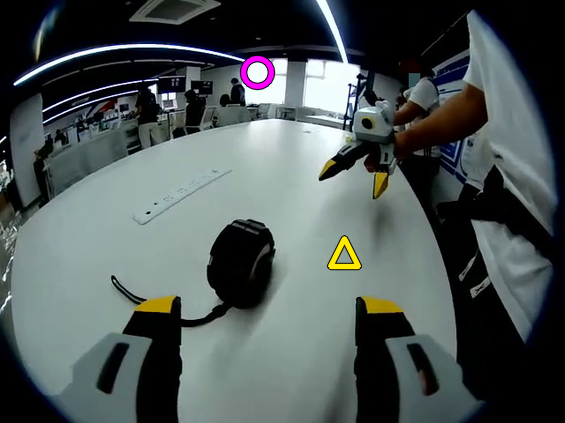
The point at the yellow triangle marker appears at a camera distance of 27.1 cm.
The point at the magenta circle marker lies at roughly 481.8 cm from the camera.
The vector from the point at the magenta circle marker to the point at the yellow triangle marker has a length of 662.3 cm.
